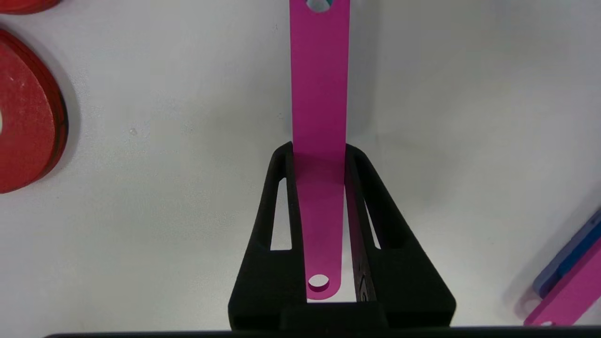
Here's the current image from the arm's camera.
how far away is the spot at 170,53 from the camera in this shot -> I'd estimate 12.1 centimeters.
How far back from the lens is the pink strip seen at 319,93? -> 10.3 centimeters from the camera.
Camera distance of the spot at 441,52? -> Around 12.1 centimeters.
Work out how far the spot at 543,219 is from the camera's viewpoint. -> Looks like 14.5 centimeters.
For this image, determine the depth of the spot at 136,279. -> Looks like 15.3 centimeters.
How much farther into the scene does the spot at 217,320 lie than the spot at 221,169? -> 2.6 centimeters farther.
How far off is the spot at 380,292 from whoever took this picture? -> Roughly 6.8 centimeters from the viewpoint.
